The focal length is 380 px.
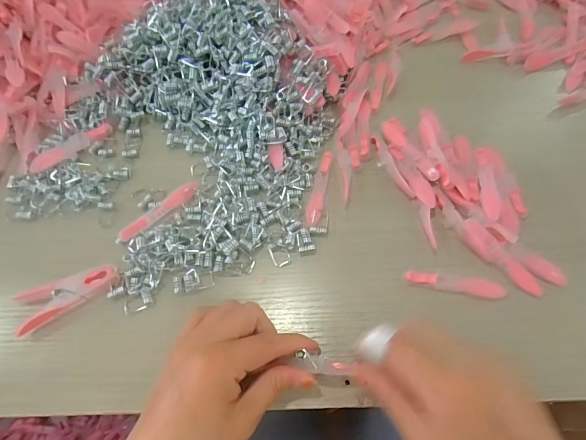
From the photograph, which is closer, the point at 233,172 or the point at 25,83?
the point at 233,172

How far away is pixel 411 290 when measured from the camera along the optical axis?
0.297 meters

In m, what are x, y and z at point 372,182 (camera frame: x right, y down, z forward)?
(0.075, -0.035, 0.351)

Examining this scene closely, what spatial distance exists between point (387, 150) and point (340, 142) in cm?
4.6

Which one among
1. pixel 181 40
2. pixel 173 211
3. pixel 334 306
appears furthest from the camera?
pixel 181 40

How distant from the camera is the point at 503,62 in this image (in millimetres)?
411

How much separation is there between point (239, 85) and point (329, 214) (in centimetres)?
15.5

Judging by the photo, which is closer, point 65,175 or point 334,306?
point 334,306

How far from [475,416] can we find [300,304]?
14.8cm

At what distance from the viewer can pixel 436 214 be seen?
1.078ft

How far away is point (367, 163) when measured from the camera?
35.9cm

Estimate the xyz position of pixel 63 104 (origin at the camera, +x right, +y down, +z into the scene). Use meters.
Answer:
(-0.232, -0.117, 0.404)

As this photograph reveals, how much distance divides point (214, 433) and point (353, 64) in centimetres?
34.9

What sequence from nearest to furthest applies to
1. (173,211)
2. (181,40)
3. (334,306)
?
(334,306)
(173,211)
(181,40)

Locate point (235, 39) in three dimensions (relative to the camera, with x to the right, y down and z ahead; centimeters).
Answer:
(-5.5, -17.8, 38.0)

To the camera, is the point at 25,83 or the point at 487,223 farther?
the point at 25,83

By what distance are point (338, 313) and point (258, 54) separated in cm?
25.7

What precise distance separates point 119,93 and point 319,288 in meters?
0.285

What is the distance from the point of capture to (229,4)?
396mm

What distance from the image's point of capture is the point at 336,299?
304mm

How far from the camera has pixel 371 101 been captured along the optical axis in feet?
1.298

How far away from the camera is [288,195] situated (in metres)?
0.343

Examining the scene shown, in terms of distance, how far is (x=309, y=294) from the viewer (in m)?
0.308
